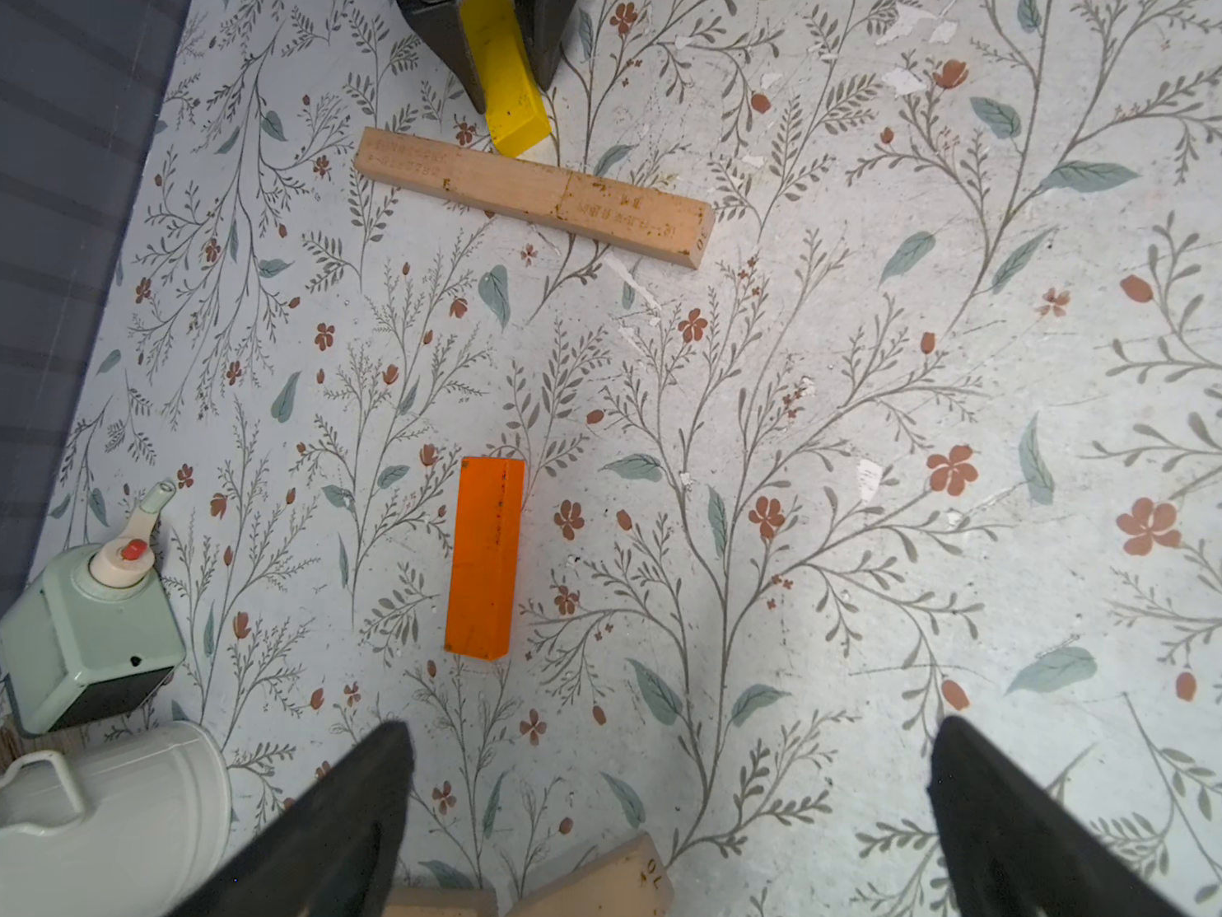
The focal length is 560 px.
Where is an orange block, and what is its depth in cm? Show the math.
Location: (487, 568)
Edges: (453, 555), (517, 561)
Apparent size = sqrt((517 - 453)^2 + (561 - 555)^2) = 64 px
True size ≈ 3.2 cm
Distance = focal length * true size / apparent size = 560 * 3.2 / 64 = 28.0 cm
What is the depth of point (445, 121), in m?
0.32
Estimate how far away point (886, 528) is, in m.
0.22
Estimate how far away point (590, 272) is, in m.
0.28
